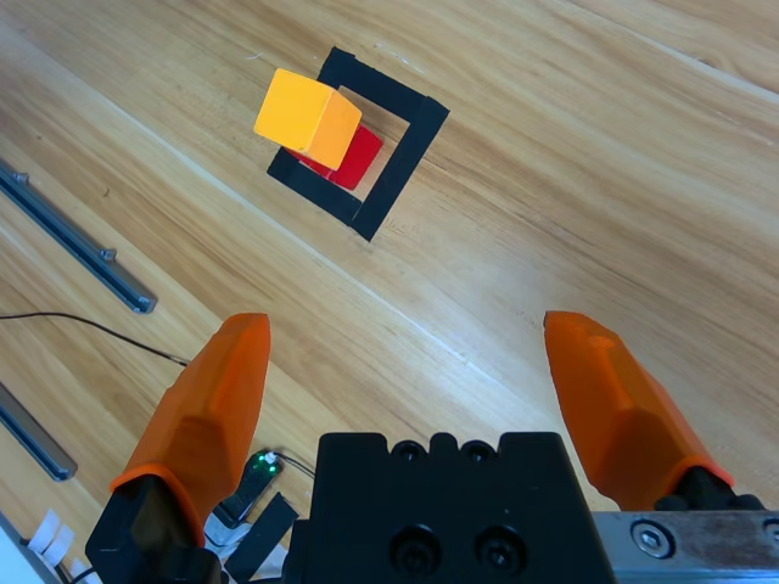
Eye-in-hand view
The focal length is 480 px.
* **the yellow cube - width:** 39 millimeters
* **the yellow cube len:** 55 millimeters
